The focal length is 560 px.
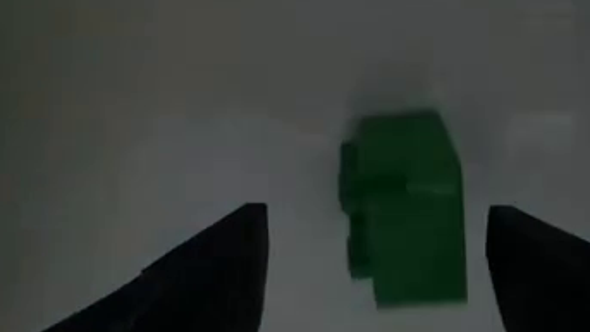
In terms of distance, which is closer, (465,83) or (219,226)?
(219,226)

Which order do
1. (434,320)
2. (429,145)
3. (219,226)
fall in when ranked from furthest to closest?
(434,320), (429,145), (219,226)

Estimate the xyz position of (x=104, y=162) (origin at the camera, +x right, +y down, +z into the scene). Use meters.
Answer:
(-0.052, -0.001, 0.156)

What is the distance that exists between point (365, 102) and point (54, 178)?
9.0 centimetres

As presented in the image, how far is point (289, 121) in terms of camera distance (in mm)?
143

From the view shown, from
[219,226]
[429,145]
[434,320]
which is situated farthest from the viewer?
[434,320]

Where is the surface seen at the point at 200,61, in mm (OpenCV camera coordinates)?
(-23, -26, 139)

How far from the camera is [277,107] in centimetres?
14.2

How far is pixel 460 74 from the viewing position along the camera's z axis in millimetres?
131

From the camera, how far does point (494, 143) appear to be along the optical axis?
138 millimetres

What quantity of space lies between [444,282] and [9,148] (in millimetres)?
121

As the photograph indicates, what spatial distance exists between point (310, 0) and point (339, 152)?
0.128ft

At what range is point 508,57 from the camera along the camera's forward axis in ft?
0.42

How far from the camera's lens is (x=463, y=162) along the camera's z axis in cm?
14.1

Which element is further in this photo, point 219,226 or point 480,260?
point 480,260

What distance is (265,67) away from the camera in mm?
137

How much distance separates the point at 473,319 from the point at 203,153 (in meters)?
0.09

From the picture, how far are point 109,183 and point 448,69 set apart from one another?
0.316 ft

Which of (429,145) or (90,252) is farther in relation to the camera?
(90,252)

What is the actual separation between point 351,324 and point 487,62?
0.09 meters

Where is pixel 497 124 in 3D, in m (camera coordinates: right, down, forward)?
(0.050, -0.010, 0.135)

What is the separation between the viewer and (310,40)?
13.3 cm

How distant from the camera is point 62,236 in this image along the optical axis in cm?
16.9
